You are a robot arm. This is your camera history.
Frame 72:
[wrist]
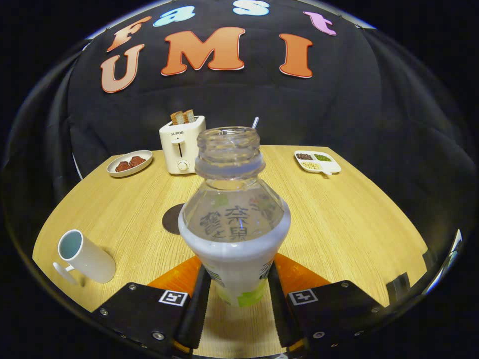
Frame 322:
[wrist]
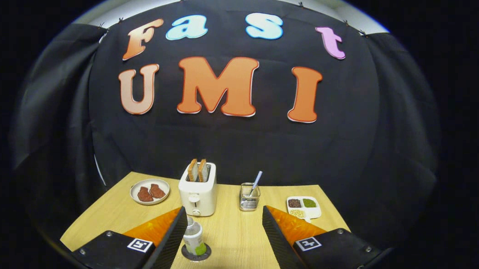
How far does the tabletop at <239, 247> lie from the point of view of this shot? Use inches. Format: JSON {"answer_in": 12.9}
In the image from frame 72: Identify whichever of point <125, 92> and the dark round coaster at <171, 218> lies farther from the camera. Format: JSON {"answer": "point <125, 92>"}
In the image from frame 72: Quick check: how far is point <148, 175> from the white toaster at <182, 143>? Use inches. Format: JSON {"answer_in": 6.5}
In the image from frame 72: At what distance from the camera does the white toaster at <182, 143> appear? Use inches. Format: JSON {"answer_in": 15.4}
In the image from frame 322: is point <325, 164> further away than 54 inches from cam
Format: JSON {"answer": false}
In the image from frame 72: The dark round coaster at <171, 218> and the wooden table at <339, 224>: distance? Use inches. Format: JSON {"answer_in": 13.7}
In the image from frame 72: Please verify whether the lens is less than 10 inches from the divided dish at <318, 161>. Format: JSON {"answer": false}
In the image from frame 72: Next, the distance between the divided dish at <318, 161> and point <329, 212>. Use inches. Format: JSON {"answer_in": 9.9}
